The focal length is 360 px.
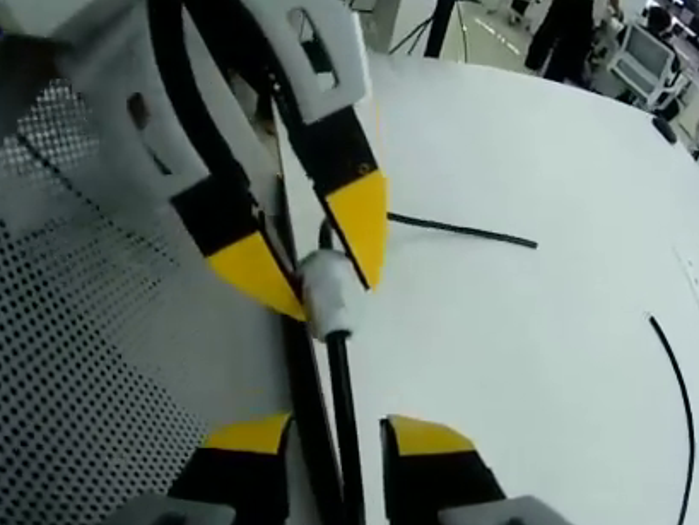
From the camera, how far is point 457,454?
0.250 feet

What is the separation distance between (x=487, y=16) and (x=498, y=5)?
2.099ft

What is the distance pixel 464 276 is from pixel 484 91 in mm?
380

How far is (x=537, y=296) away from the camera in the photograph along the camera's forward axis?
31.1 centimetres

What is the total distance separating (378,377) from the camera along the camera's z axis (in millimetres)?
251

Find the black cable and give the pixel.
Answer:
(342, 404)

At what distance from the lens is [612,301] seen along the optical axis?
0.323m

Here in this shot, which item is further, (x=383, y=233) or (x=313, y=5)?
(x=383, y=233)

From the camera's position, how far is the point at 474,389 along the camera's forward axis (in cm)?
25.4

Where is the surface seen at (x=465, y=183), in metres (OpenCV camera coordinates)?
(0.128, -0.087, 0.378)

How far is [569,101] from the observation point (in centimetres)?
59.2

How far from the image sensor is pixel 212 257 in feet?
0.362

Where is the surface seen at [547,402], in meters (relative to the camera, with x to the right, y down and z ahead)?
(0.166, 0.117, 0.254)

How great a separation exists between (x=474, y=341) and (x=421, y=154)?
8.68 inches

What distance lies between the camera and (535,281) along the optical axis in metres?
0.321

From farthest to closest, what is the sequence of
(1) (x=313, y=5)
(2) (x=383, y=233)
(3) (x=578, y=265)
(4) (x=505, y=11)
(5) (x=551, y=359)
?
(4) (x=505, y=11) > (3) (x=578, y=265) > (5) (x=551, y=359) > (2) (x=383, y=233) > (1) (x=313, y=5)

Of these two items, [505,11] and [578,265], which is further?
[505,11]

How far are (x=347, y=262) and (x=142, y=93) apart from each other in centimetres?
8.4
